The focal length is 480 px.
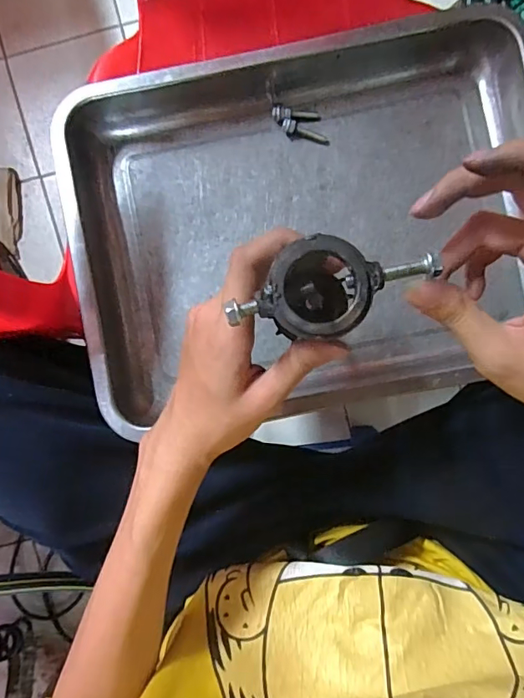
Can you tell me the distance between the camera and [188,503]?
1.022ft

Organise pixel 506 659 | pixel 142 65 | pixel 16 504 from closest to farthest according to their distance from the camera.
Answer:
pixel 506 659 → pixel 16 504 → pixel 142 65

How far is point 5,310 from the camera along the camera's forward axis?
351 millimetres

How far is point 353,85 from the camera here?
0.423 m

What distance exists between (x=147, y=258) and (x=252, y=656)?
33.1 cm

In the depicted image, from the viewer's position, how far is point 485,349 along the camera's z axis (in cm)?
22.9

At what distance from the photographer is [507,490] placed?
0.387 m

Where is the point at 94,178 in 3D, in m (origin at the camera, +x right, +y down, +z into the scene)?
(-0.143, -0.145, 0.410)

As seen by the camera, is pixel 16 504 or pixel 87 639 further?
pixel 16 504

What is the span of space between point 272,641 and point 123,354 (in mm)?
256

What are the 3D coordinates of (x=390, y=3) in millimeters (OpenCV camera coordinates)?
(116, -311, 433)

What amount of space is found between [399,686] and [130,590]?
203mm

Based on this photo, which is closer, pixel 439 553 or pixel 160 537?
pixel 160 537

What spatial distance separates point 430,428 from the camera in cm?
39.2

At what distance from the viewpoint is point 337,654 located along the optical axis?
0.355m

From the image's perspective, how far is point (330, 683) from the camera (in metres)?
0.342

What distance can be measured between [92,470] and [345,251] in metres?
0.303

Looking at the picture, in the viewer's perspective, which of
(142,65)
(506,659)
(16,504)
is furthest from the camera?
(142,65)

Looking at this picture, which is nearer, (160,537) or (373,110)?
(160,537)

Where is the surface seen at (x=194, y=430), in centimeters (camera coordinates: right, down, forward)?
(-4.1, 4.9, 28.8)

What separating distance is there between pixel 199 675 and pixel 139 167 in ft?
1.329

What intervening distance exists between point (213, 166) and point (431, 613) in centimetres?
41.2

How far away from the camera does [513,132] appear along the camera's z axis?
0.406 metres
